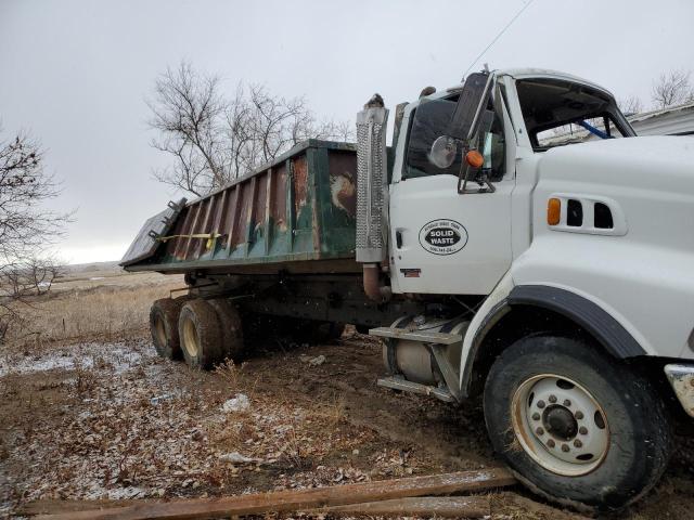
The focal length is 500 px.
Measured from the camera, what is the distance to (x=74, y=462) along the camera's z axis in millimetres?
3959

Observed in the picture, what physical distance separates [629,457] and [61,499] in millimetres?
3459

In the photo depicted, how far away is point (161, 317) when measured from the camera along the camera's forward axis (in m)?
8.27

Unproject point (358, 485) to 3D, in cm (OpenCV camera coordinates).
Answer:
(7, 141, 313)

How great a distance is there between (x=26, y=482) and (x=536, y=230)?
13.0 feet

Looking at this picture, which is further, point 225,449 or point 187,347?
point 187,347

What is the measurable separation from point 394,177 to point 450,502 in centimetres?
231

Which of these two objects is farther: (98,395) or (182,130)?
(182,130)

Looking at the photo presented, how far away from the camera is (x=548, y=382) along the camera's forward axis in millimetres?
2807

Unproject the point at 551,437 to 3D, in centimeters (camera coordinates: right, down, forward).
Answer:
(113, 98, 277)

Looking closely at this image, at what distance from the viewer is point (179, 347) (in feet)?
25.8

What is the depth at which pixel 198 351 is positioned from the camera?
6852 mm

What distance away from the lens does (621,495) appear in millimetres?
2494

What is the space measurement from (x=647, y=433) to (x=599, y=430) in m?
0.24

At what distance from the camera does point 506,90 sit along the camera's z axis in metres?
3.39

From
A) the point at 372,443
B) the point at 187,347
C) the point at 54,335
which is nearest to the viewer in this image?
the point at 372,443

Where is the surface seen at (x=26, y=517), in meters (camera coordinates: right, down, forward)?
(-1.99, 1.60, 3.11)

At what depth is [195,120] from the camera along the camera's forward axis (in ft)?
84.3

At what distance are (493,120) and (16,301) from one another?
33.8 feet

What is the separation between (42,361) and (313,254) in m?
6.95

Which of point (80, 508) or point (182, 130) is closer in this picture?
point (80, 508)

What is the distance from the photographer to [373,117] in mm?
3910

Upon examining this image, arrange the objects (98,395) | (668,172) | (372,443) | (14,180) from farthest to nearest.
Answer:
(14,180)
(98,395)
(372,443)
(668,172)
